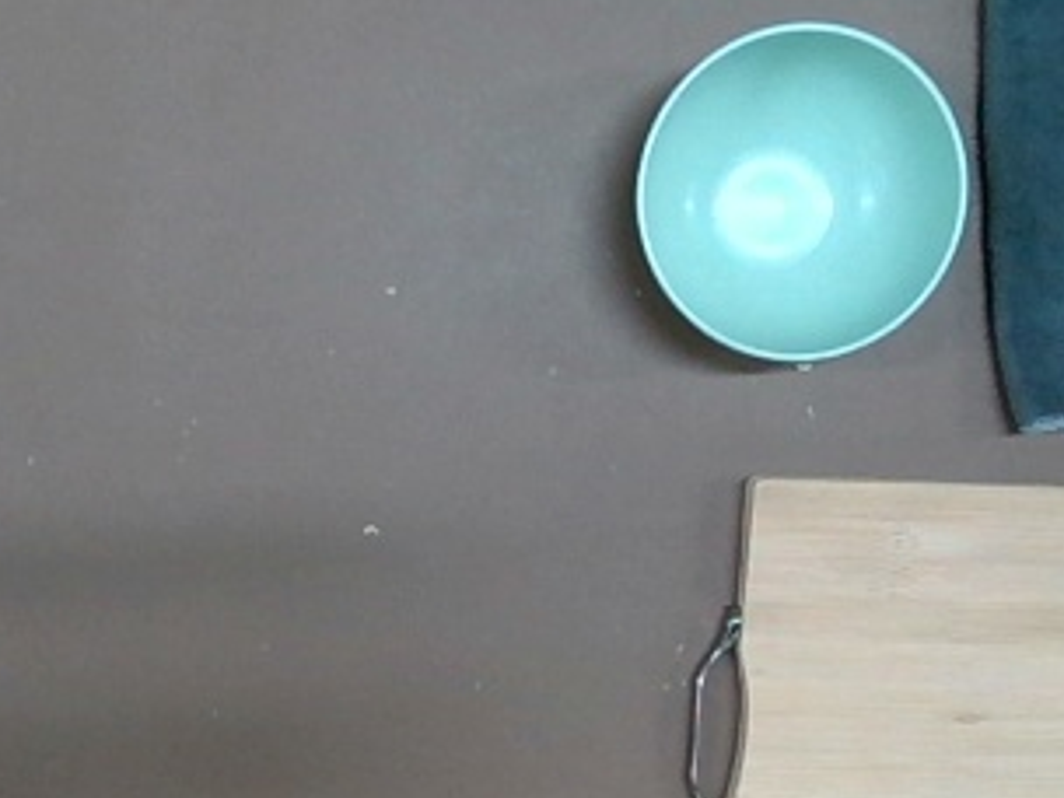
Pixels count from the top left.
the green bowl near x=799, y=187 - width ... 13.1 centimeters.
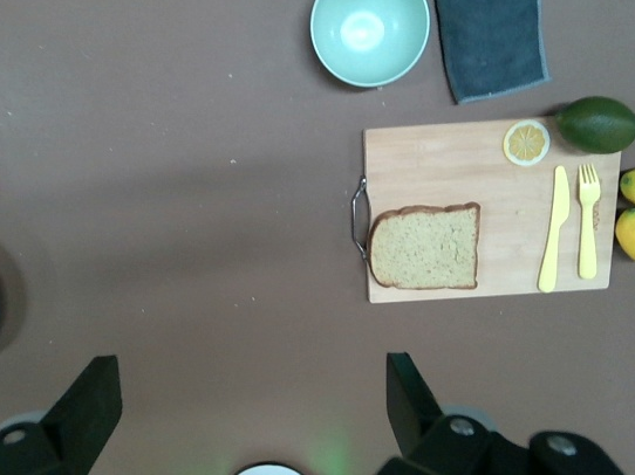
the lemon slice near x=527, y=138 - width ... 5.8 centimeters.
